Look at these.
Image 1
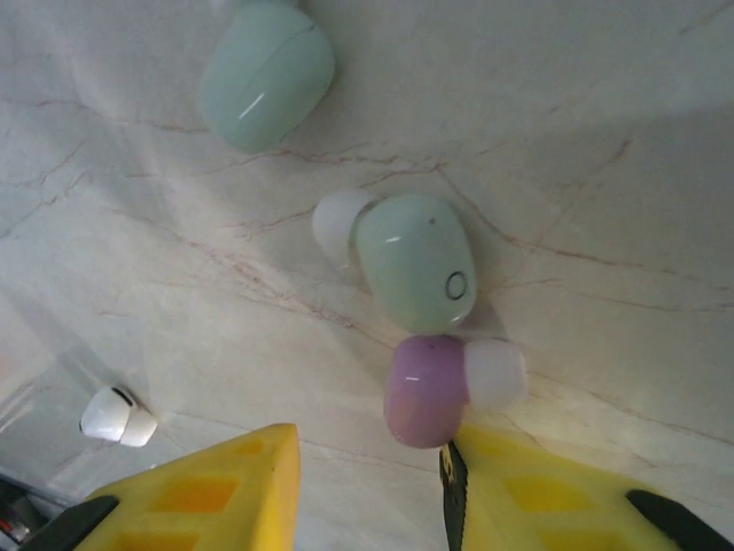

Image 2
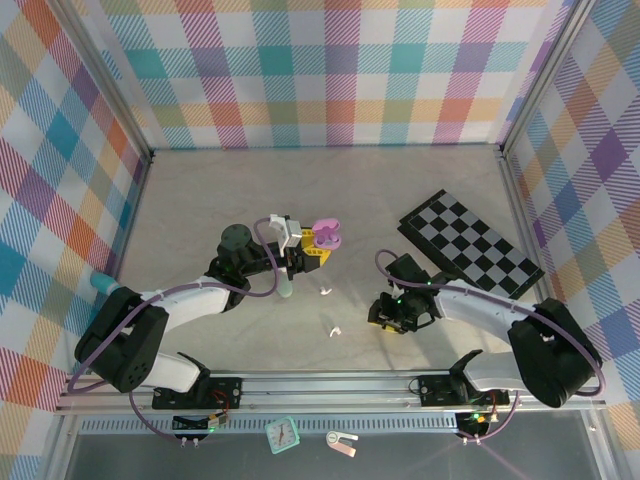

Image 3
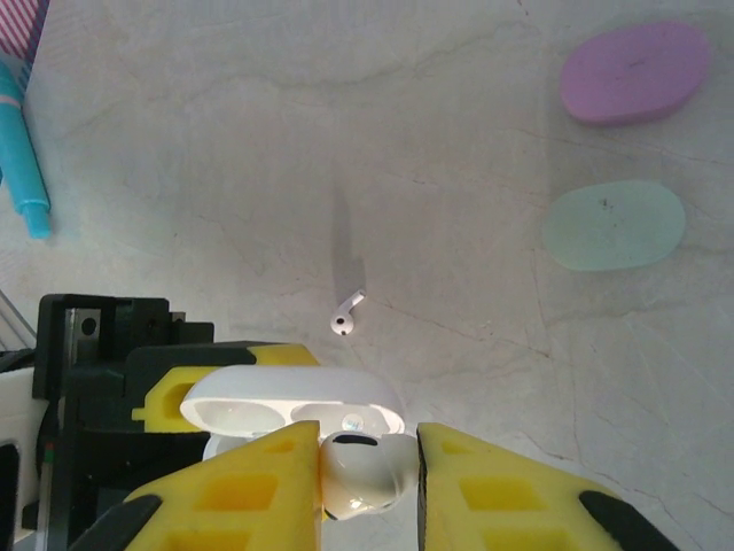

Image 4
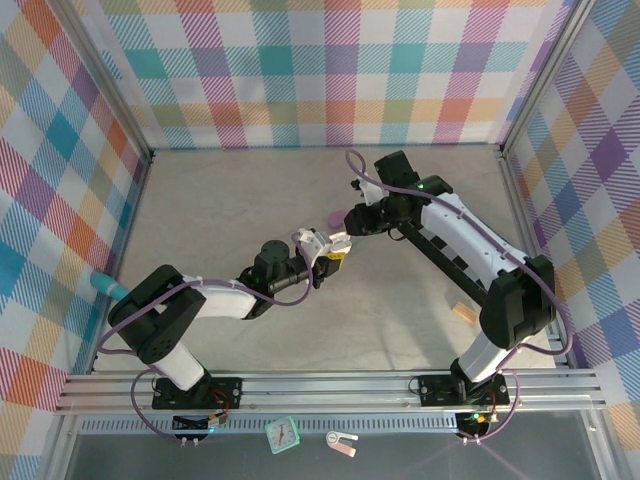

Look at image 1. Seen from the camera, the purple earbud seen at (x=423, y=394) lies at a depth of 7.2 cm.
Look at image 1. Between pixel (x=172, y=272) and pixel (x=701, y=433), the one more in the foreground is pixel (x=701, y=433).
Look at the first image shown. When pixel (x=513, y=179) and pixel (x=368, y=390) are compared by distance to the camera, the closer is pixel (x=513, y=179).
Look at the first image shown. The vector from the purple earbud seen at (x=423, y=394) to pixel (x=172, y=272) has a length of 6.9 cm.
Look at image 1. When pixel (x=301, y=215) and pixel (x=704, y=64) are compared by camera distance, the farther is pixel (x=301, y=215).
